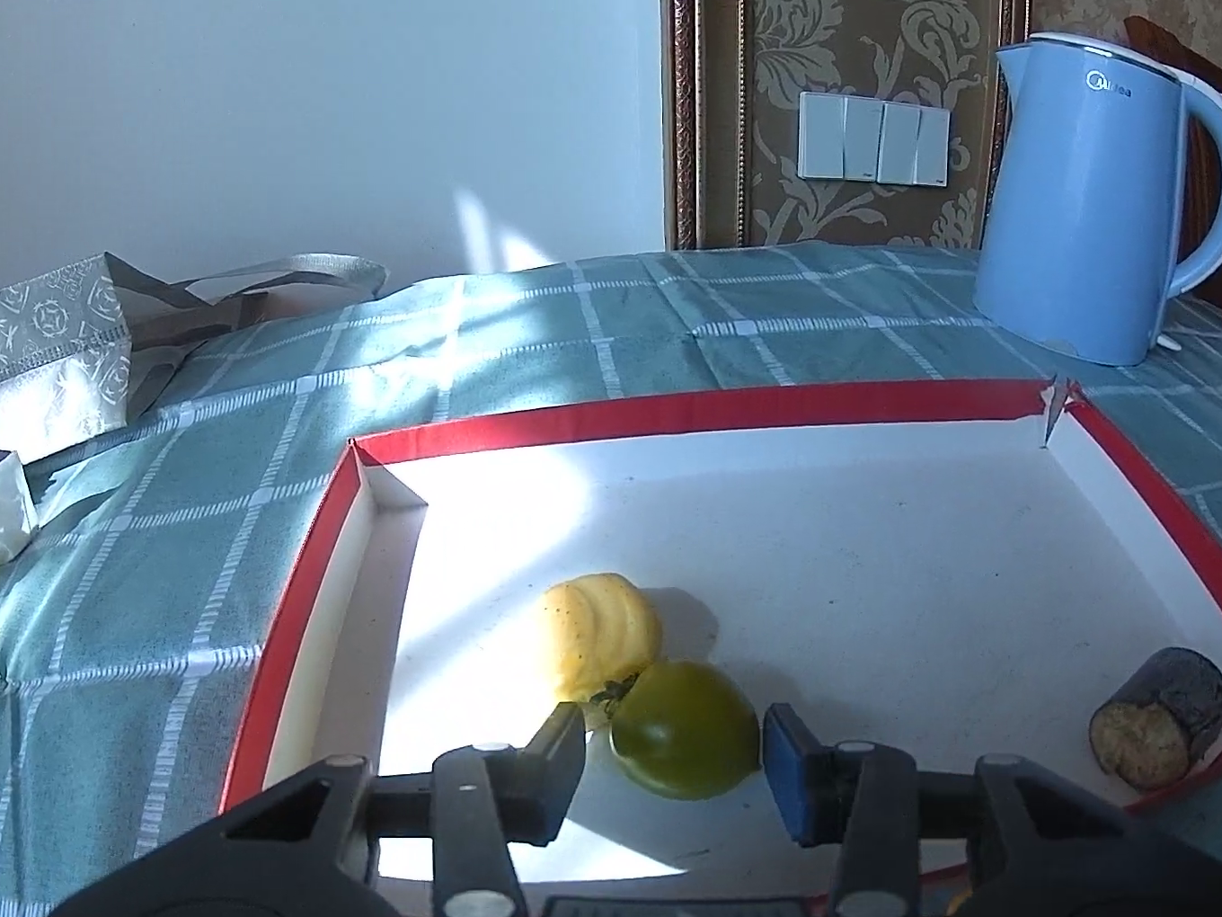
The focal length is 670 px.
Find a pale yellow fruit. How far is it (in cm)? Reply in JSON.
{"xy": [600, 636], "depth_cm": 17.2}
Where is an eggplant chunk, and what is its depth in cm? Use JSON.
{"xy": [1162, 730], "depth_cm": 13.9}
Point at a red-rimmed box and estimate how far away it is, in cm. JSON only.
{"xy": [286, 631], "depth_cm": 17.2}
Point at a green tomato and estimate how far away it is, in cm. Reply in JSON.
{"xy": [686, 743], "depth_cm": 14.0}
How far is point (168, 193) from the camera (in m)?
0.460
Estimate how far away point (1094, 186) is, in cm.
33.3
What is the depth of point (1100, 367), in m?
0.390
